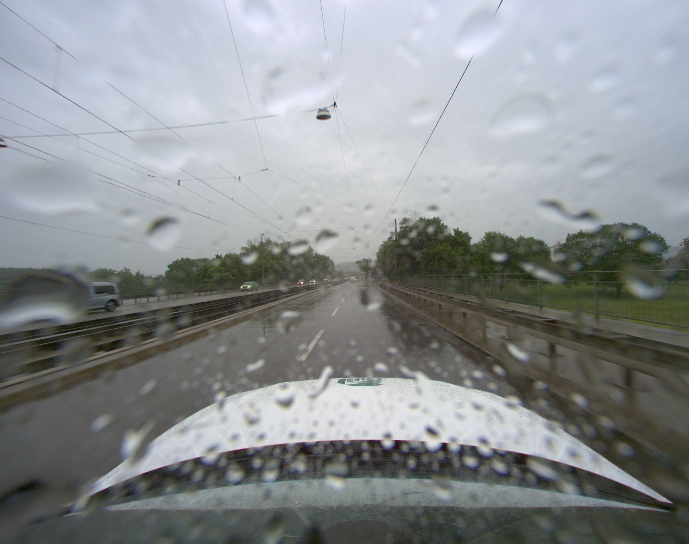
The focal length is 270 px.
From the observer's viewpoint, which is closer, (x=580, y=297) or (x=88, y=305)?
(x=580, y=297)

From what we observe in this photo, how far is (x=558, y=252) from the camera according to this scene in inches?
2230

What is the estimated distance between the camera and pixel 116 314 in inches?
491

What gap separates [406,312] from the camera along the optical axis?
11.3 m

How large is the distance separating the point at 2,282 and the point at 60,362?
46136 millimetres

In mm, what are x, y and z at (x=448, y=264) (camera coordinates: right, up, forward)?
(13499, 902, 34379)

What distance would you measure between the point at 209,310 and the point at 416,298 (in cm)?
1130

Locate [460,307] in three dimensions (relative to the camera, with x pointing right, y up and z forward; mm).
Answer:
(3466, -1052, 7884)

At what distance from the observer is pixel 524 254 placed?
56.6 metres

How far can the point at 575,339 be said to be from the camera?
143 inches

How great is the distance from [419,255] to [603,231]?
41987 mm

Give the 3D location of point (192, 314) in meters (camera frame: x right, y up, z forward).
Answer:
(-6.42, -1.78, 11.78)

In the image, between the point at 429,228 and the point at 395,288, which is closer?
the point at 395,288

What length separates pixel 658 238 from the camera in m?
46.7

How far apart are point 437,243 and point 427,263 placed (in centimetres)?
389

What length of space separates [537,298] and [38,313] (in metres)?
23.3

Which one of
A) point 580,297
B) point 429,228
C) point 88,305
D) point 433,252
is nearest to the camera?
point 580,297

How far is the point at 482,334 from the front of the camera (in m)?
6.22

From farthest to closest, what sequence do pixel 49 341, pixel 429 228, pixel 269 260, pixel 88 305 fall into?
pixel 269 260 > pixel 429 228 > pixel 88 305 > pixel 49 341

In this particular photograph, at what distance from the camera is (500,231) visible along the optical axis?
6406 cm

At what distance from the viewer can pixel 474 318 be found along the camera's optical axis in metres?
8.30

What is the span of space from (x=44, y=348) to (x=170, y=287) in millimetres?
30540
